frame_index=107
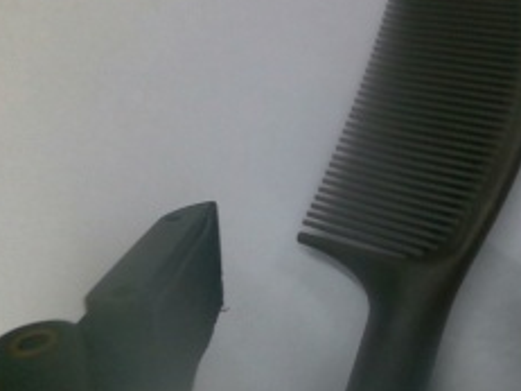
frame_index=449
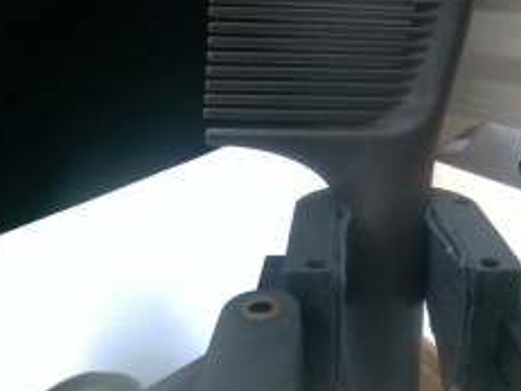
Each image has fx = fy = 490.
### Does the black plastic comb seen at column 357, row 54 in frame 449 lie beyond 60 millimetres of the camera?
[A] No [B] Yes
[B] Yes

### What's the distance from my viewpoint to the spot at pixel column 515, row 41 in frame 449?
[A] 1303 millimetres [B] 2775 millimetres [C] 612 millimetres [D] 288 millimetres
[A] 1303 millimetres

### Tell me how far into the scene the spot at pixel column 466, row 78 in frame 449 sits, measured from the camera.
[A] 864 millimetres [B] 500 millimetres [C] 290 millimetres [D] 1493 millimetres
[D] 1493 millimetres

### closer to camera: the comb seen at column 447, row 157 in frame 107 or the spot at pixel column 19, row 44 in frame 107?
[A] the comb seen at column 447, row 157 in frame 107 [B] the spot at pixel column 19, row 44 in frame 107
[A] the comb seen at column 447, row 157 in frame 107

